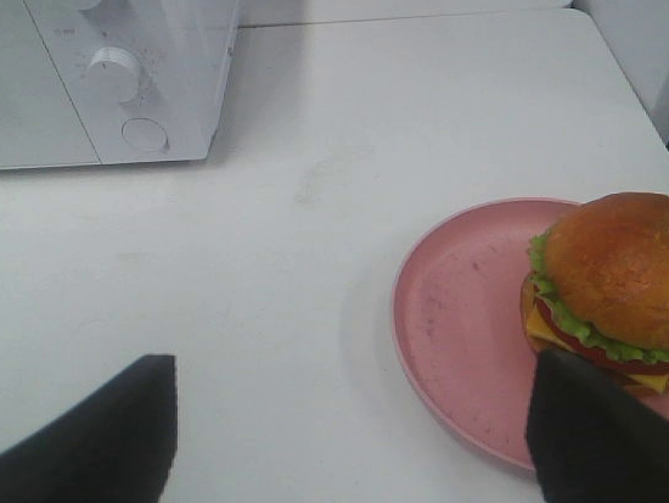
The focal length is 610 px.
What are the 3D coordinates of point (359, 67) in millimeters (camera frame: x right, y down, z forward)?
(26, -193, 634)

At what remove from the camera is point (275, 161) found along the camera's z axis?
546 millimetres

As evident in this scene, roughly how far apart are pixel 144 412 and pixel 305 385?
0.995 feet

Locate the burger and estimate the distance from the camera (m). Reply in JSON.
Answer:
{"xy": [639, 286], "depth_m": 0.303}

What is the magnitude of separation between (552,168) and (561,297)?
0.209 metres

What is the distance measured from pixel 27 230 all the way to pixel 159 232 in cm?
11.1

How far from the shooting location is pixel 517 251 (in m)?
0.445

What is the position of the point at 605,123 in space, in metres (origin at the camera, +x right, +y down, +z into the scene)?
(0.248, -0.117, 0.551)

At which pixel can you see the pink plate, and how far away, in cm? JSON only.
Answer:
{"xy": [450, 324], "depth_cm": 41.6}

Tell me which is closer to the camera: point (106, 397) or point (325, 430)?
point (106, 397)

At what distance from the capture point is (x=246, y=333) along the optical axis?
0.430 metres

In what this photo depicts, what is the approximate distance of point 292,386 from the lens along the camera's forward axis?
0.401m

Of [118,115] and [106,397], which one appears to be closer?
[106,397]

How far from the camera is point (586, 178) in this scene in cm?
50.7

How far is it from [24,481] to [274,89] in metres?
0.576

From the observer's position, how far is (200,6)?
519 mm

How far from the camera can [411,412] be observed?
383mm

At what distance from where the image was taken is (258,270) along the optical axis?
0.465 m

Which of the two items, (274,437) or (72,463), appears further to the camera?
(274,437)
